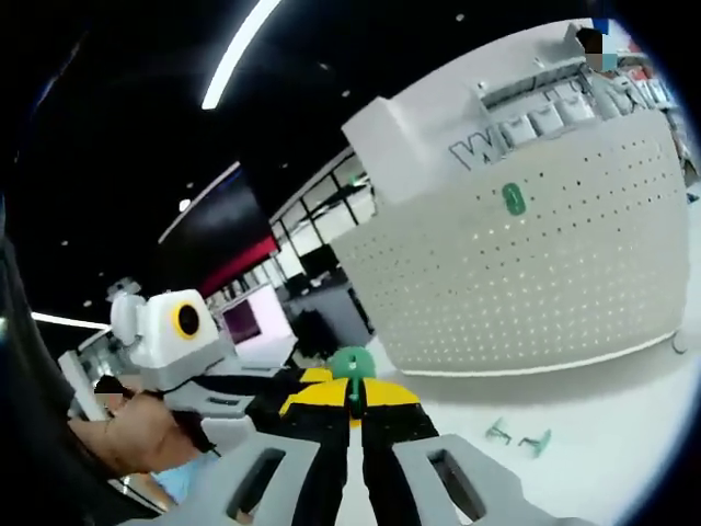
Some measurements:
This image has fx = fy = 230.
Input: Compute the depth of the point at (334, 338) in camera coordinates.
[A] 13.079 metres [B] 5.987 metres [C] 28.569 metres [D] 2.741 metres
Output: D
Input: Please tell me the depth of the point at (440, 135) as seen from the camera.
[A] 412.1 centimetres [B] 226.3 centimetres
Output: B
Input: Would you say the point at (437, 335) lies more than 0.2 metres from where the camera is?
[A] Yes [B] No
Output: A
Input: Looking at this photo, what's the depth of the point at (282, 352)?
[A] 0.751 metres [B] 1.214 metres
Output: A
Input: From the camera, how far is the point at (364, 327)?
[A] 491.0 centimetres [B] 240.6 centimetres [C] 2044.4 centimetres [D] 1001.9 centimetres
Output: B
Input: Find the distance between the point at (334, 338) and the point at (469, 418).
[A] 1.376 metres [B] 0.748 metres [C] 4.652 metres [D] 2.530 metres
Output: D
